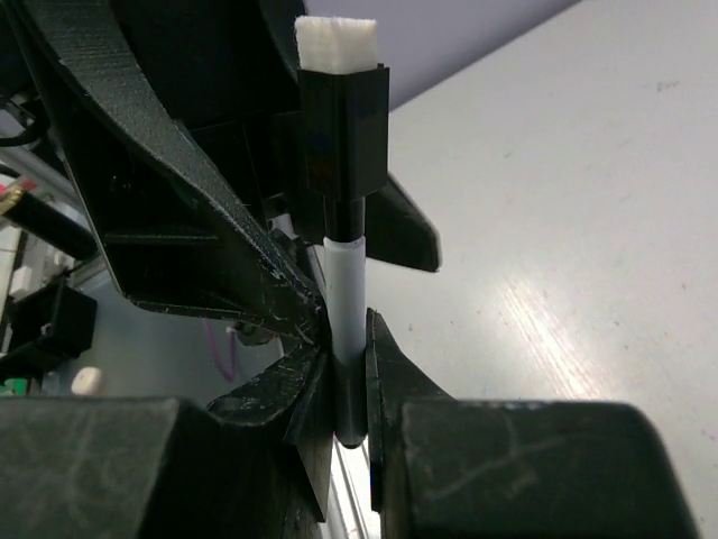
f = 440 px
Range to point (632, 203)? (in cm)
Around 51.0 cm.
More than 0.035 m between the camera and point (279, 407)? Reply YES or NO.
YES.
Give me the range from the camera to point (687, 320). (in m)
Around 0.428 m.
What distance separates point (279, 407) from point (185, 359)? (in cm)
Around 65.0 cm.
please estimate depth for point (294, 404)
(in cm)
Around 7.7 cm.
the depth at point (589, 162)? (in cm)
Around 56.0 cm.
